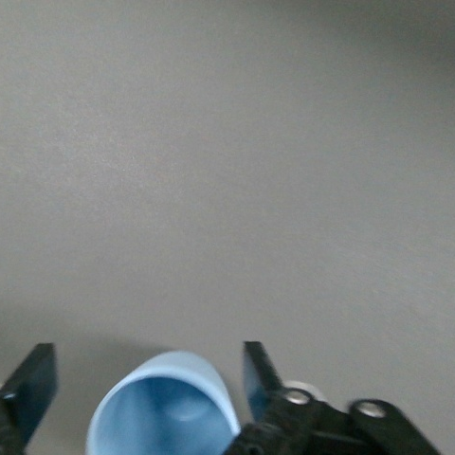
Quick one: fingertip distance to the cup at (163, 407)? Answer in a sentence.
The cup at (163, 407) is located 14.3 centimetres from the end effector's fingertips.
